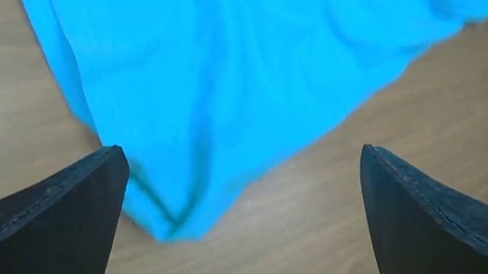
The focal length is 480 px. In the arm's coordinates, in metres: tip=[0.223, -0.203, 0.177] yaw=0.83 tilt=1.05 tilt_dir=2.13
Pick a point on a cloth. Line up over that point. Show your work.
Cloth: pixel (218, 6)
Spot straight below the gripper: (143, 154)
Error right in the picture: about 0.051 m
Error up in the picture: about 0.101 m
Picture right, in the arm's axes = (cos(yaw), sin(yaw)) = (cos(0.83), sin(0.83)) = (0.675, 0.738)
Picture up, in the arm's axes = (-sin(yaw), cos(yaw)) = (-0.738, 0.675)
Move = error right * picture right + error up * picture up = 0.051 * (0.675, 0.738) + 0.101 * (-0.738, 0.675) = (-0.040, 0.106) m
Goal = tip + move = (0.223, -0.203) + (-0.040, 0.106) = (0.183, -0.097) m
Distance to move = sqrt((-0.040)^2 + 0.106^2) = 0.113 m
Already lined up (within 0.02 m)? 0.113 >= 0.02, so no
